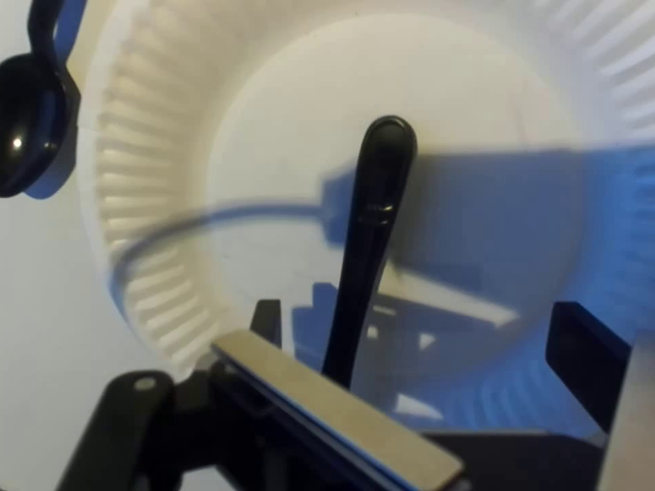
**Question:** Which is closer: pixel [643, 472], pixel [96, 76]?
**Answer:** pixel [643, 472]

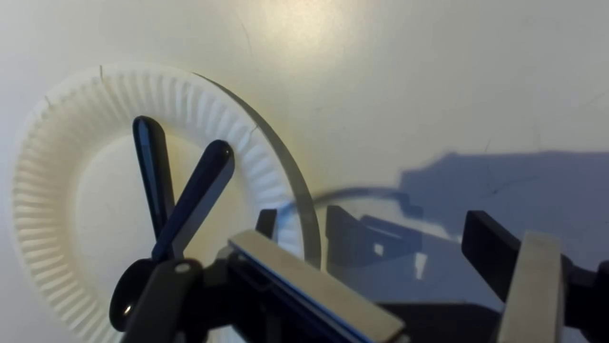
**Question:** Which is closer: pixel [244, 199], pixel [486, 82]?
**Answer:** pixel [486, 82]

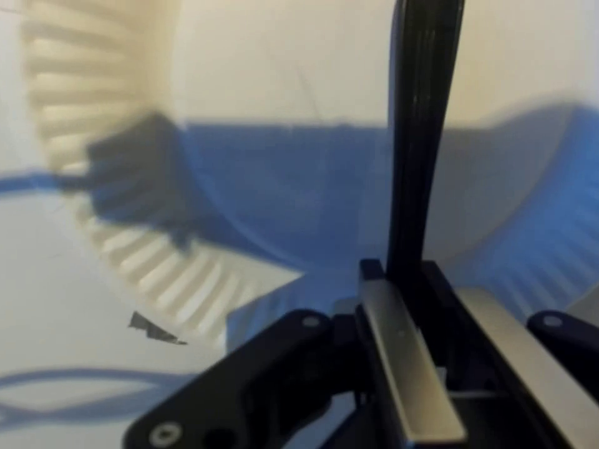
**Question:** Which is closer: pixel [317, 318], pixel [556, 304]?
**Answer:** pixel [317, 318]

